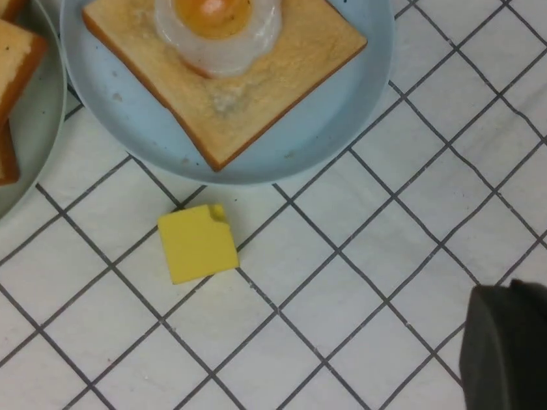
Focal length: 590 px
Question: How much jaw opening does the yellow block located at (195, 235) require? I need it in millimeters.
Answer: 34 millimeters

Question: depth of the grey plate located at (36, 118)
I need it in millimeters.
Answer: 326 millimeters

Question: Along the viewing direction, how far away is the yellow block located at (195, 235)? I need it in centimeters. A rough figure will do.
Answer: 29 centimeters

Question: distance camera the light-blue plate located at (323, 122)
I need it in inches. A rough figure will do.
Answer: 14 inches

